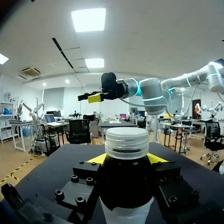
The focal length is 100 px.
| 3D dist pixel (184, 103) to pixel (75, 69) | 14.4 ft |
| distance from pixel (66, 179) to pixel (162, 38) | 6.1 ft |
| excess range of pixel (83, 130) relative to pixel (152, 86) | 4.5 ft |
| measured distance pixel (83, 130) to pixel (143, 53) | 5.9 ft |
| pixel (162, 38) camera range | 3.5 ft |
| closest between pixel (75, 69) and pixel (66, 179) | Pixel (66, 179) |
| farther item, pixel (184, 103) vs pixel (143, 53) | Pixel (184, 103) |
